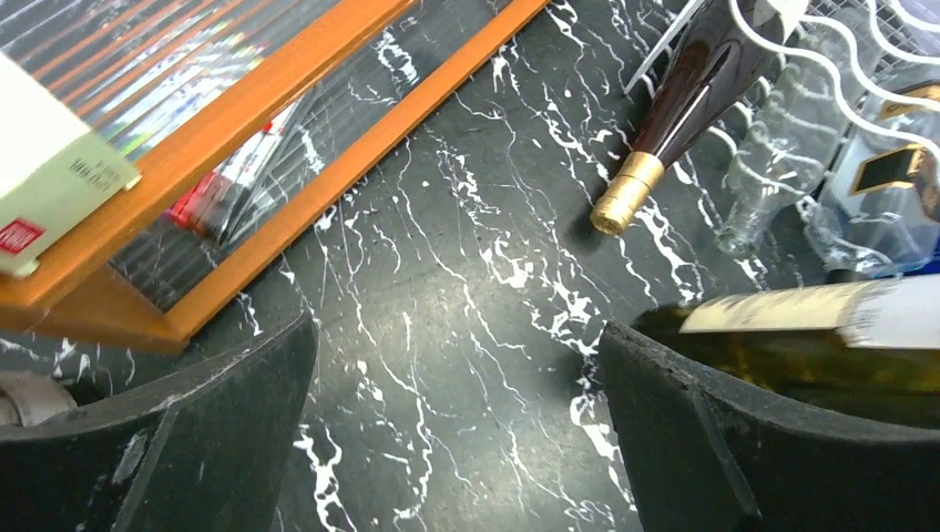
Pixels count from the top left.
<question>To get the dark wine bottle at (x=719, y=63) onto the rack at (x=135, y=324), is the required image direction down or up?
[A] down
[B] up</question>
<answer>A</answer>
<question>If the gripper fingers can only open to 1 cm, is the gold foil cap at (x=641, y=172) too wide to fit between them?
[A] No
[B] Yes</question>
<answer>B</answer>
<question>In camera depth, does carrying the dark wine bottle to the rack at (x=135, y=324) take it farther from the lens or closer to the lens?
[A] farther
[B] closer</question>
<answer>B</answer>
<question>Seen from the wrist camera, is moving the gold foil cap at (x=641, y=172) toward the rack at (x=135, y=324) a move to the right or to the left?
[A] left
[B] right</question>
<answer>A</answer>
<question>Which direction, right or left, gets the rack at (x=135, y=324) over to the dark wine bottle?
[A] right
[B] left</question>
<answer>A</answer>
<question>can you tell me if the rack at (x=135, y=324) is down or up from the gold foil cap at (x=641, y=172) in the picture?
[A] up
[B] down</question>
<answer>B</answer>
